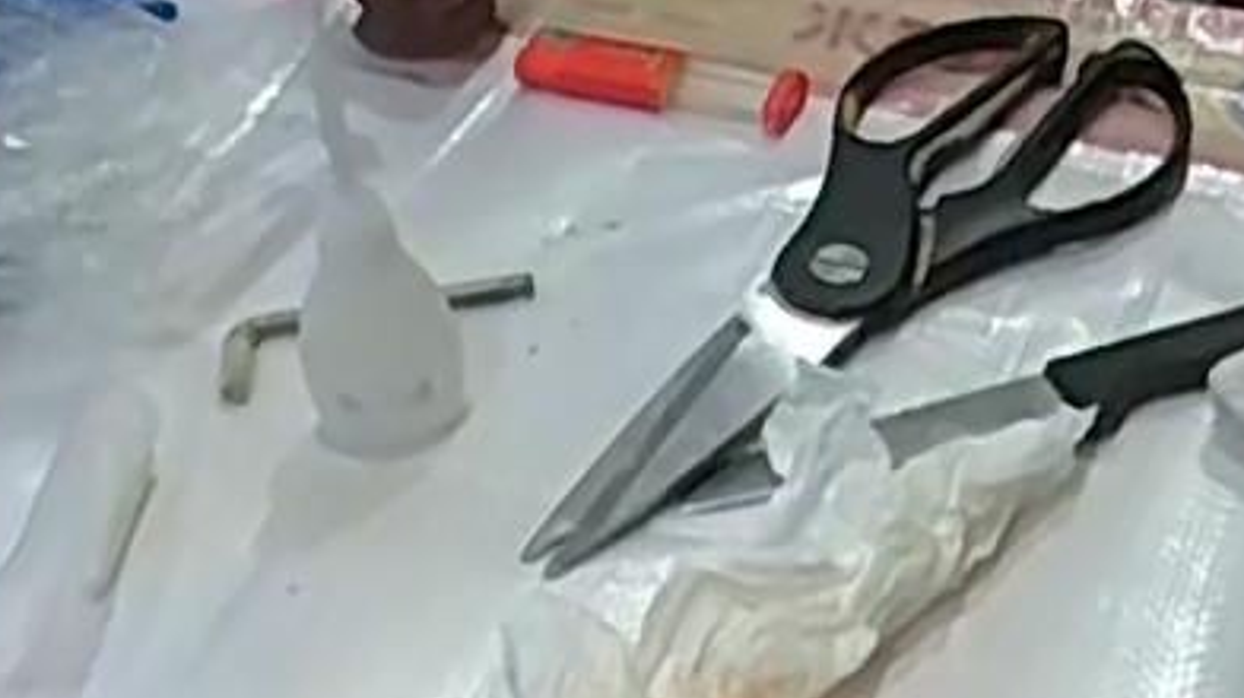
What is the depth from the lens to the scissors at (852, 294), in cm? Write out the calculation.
Edge pixels: (525, 545), (1191, 141)
Actual size across the view ≈ 18.6 cm
Size in pixels = sqrt((1191 - 525)^2 + (545 - 141)^2) = 779 px
Focal length ≈ 1850 px
Distance = focal length * actual size / size in pixels = 1850 * 18.6 / 779 = 44.2 cm
